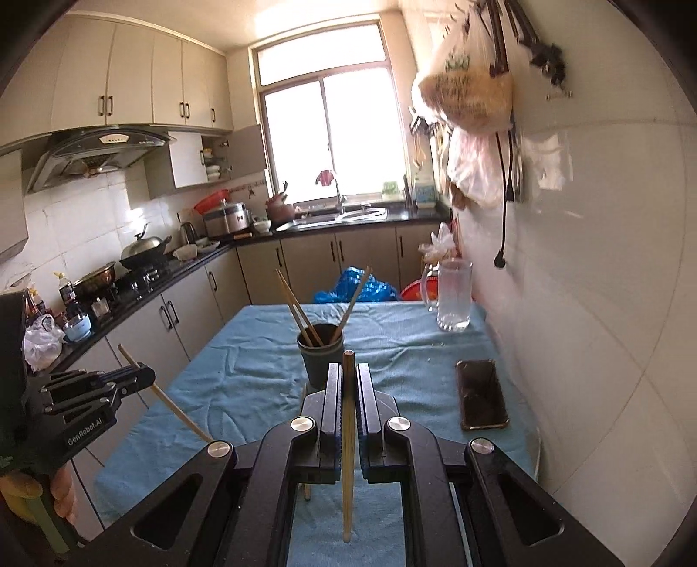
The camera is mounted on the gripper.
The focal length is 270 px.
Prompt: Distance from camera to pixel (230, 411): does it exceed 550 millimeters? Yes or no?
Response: No.

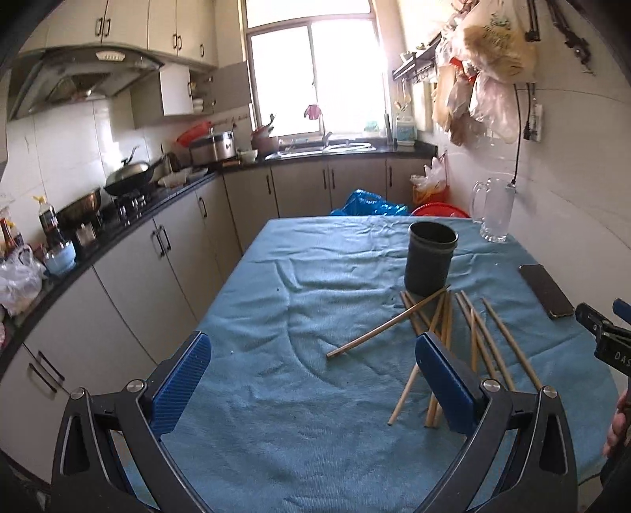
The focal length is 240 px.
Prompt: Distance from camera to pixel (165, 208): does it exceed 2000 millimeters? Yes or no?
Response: No.

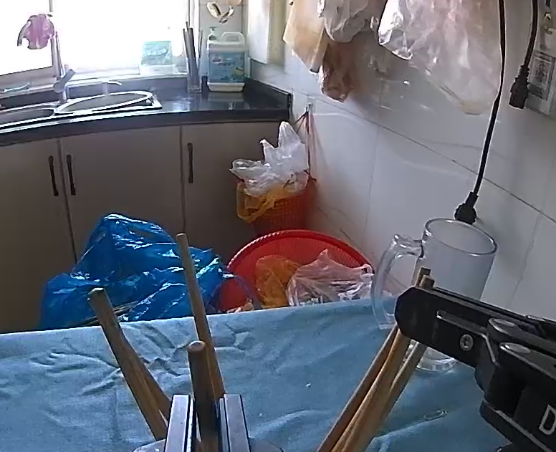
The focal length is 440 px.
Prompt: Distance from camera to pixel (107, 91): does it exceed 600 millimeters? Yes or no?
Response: Yes.

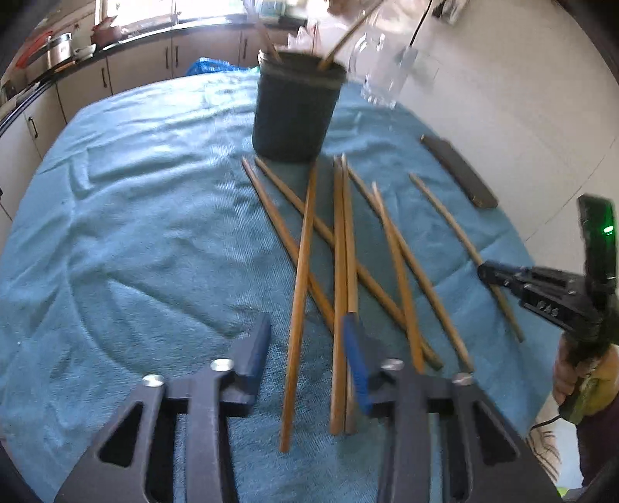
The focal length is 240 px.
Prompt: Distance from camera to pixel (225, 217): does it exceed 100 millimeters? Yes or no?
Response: Yes.

